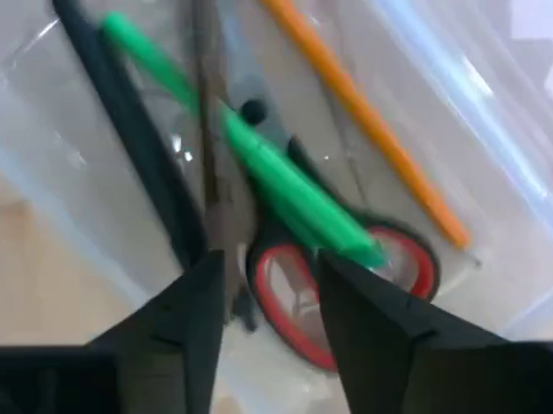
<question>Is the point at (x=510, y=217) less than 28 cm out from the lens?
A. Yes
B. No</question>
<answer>A</answer>
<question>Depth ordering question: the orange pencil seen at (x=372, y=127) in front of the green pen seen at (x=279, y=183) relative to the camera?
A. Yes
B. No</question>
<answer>B</answer>
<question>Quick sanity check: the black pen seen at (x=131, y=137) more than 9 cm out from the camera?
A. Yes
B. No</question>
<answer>A</answer>
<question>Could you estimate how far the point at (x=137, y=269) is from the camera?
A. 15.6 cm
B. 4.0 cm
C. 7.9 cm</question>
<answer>A</answer>
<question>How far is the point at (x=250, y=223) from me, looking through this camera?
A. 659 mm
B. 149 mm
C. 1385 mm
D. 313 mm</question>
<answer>B</answer>
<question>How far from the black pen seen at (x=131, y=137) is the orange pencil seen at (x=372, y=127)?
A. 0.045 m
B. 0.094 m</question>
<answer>B</answer>
